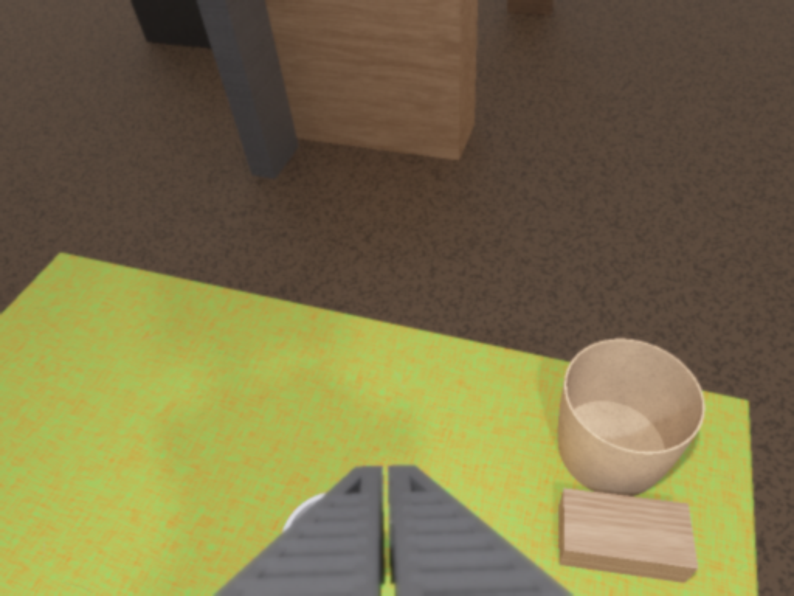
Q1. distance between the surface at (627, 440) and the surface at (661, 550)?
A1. Roughly 97 mm.

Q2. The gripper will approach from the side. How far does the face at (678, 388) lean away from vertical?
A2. Roughly 2°.

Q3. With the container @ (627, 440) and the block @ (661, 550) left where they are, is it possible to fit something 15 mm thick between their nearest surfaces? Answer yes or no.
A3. No.

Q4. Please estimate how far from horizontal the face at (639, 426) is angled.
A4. Roughly 1°.

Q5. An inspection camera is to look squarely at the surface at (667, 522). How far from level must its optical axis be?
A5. Roughly 90°.

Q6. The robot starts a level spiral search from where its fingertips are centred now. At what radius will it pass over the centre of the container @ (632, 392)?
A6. Roughly 230 mm.

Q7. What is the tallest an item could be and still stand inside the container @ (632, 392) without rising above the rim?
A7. Roughly 77 mm.

